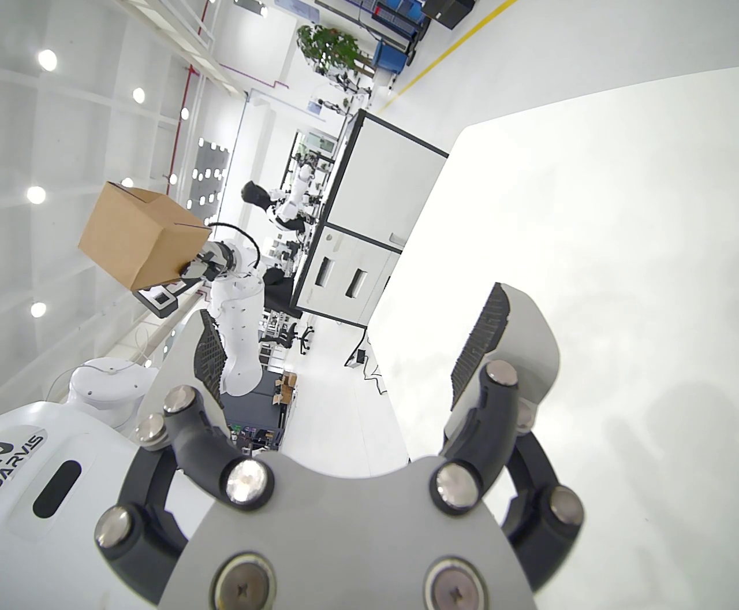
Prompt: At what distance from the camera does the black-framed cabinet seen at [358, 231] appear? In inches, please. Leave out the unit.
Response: 40.4

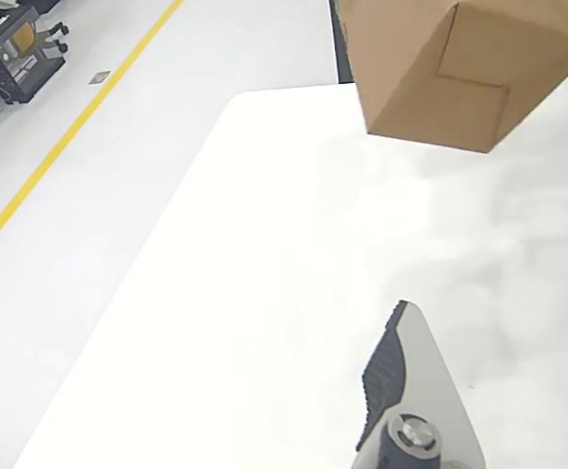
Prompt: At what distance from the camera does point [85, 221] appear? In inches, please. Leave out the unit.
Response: 70.6

